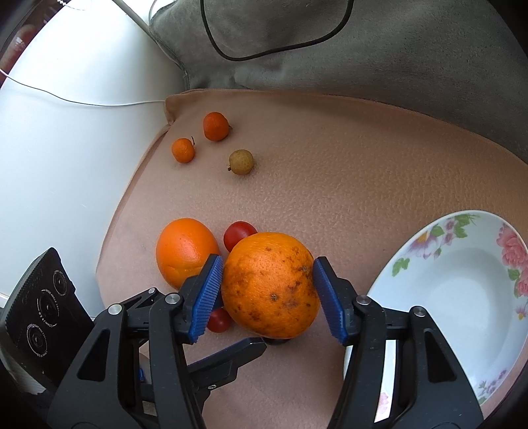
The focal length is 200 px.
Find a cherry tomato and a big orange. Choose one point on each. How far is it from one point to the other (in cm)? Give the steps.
Cherry tomato: at (239, 230), depth ~ 17.5 cm
Big orange: at (185, 243), depth ~ 16.4 cm
Difference across the image ~ 4.7 cm
Depth difference = 17.5 - 16.4 = 1.1 cm
Total distance = sqrt(difference across the image**2 + depth difference**2) = sqrt(4.7**2 + 1.1**2) = 4.8 cm
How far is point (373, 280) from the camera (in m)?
0.13
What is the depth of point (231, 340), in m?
0.16
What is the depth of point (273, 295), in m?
0.10
